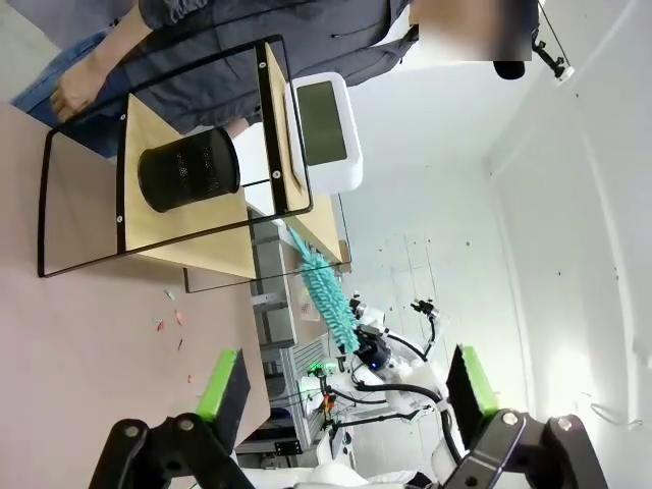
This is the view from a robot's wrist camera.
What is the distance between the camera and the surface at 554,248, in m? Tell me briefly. 2.42 m, roughly.
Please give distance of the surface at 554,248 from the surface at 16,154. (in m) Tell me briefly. Straight line: 2.96 m.
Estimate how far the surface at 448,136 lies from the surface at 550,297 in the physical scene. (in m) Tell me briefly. Estimated: 1.60 m.
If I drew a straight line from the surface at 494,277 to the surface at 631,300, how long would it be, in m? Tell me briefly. Around 1.78 m, point to point.
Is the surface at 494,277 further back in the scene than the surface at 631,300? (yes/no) yes
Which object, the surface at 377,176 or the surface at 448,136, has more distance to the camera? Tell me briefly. The surface at 377,176 sits farther back.
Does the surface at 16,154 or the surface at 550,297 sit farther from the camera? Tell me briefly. The farther one is the surface at 550,297.
